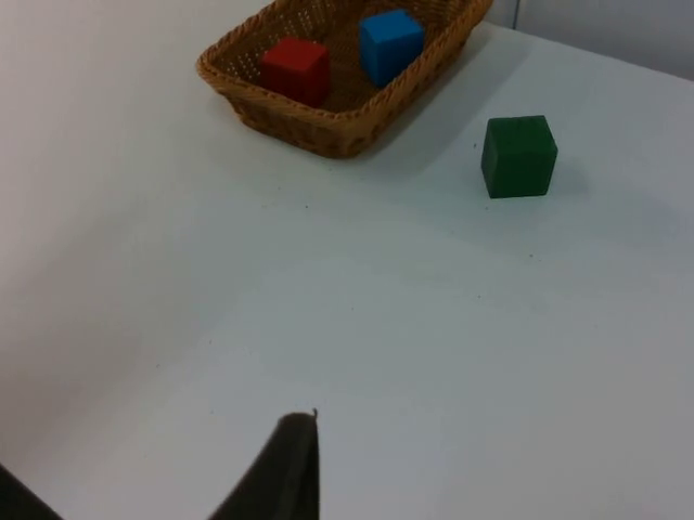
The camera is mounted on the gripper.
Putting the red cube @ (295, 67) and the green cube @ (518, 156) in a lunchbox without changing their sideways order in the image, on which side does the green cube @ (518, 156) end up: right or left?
right
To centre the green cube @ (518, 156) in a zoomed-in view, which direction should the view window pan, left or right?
right
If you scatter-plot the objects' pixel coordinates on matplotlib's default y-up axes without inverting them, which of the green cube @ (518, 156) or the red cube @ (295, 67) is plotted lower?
the red cube
